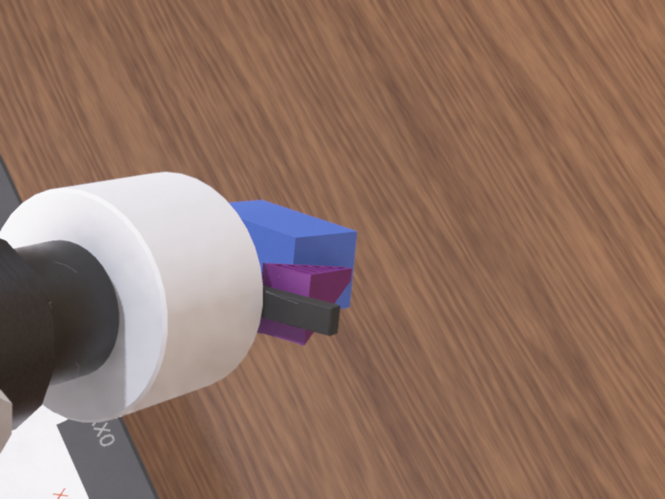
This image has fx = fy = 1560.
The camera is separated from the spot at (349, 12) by 1.61 meters.
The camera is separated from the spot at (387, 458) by 1.41 meters.
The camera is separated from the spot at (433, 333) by 1.46 meters.
